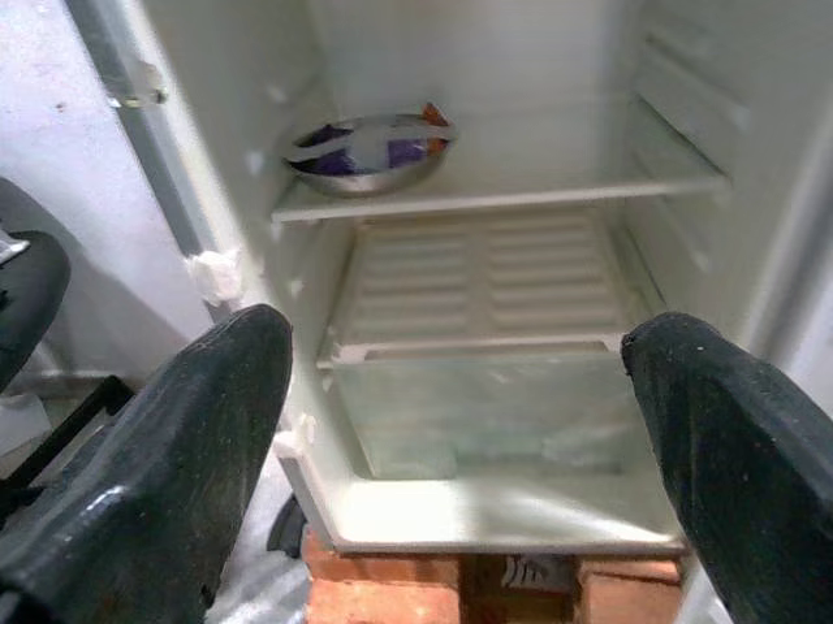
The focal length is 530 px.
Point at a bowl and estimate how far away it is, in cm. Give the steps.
Position in the image: (367, 146)
Opposite edges: (292, 170), (454, 138)
Size in pixels = √((454 − 292)² + (170 − 138)²) = 165 px
Real size ≈ 14.8 cm
Distance = focal length × real size / size in pixels = 530 × 14.8 / 165 = 47.5 cm
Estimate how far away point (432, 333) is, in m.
0.547
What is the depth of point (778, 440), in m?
0.061
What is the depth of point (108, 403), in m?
1.129
